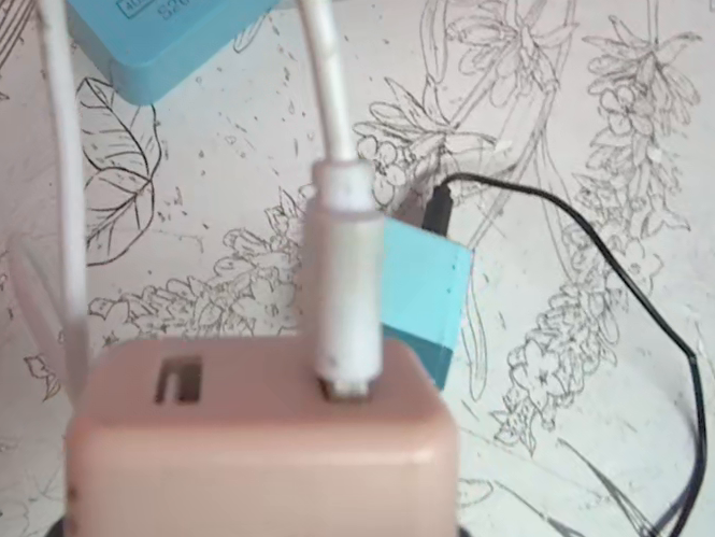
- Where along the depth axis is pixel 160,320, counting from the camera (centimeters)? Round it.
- Pixel 160,320 sits about 24 centimeters away.
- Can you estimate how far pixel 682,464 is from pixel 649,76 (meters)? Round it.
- Estimated: 0.13 meters.
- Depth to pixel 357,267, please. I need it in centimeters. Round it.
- Pixel 357,267 sits about 8 centimeters away.
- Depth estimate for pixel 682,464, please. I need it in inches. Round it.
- Maybe 11 inches.
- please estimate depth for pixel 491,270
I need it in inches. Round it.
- Maybe 11 inches.
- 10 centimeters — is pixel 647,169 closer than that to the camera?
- no
